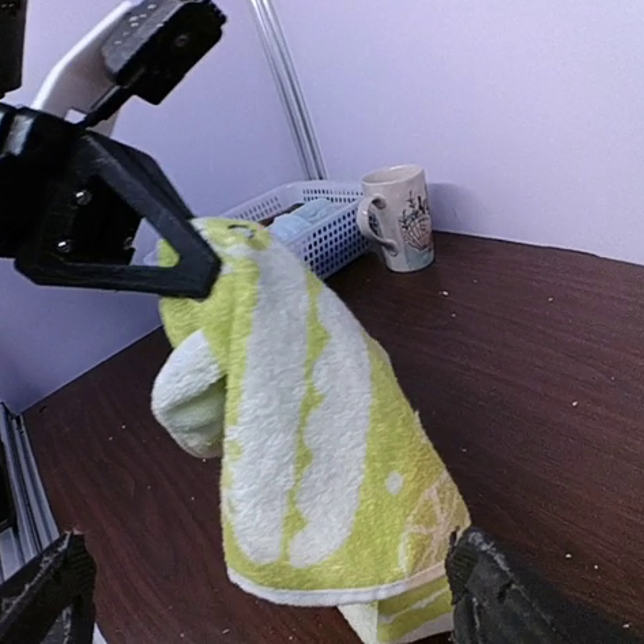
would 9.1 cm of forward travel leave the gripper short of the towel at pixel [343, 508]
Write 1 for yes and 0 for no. 0
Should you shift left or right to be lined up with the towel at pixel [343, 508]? right
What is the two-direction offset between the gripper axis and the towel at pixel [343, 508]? 2.5 cm to the right and 2.9 cm down
